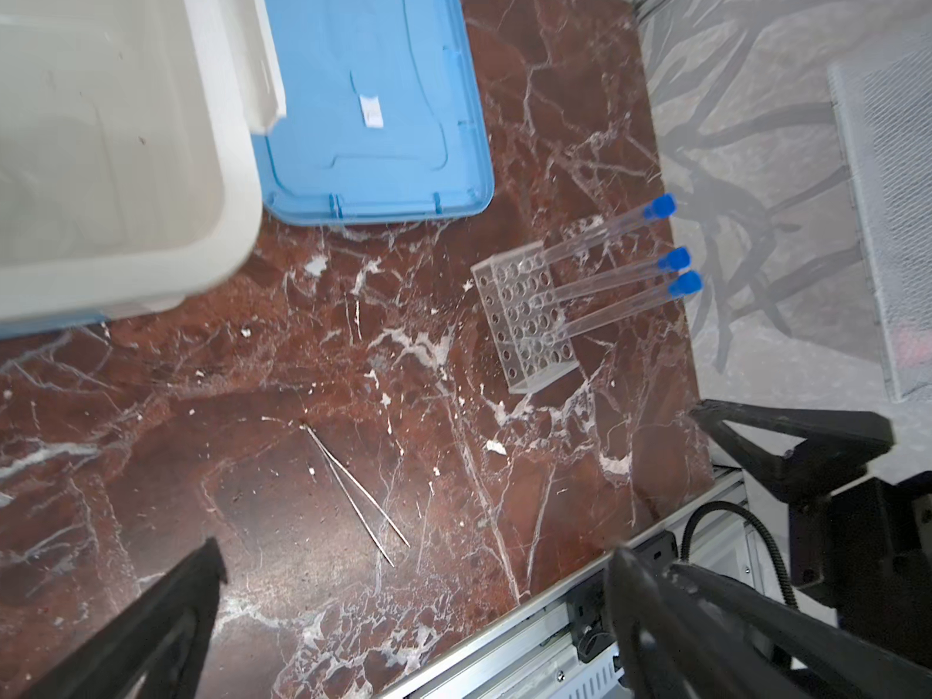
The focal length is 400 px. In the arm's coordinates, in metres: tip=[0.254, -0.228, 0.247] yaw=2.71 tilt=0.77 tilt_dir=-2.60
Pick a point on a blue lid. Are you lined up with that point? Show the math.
Blue lid: at (376, 147)
Where the gripper would land, going straight down: (256, 462)
Error right in the image ≈ 0.091 m
Error up in the image ≈ 0.260 m
Image right, in the arm's axes = (cos(yaw), sin(yaw)) = (cos(2.71), sin(2.71)) = (-0.908, 0.418)
Image up, in the arm's axes = (-sin(yaw), cos(yaw)) = (-0.418, -0.908)
Move = error right · image right + error up · image up = 0.091 · (-0.908, 0.418) + 0.260 · (-0.418, -0.908) = (-0.191, -0.198) m
Goal = tip + move = (0.254, -0.228) + (-0.191, -0.198) = (0.063, -0.426) m
Length of the move = √((-0.191)² + (-0.198)²) = 0.275 m
Lined up (within 0.02 m)? 0.275 ≥ 0.02, so no
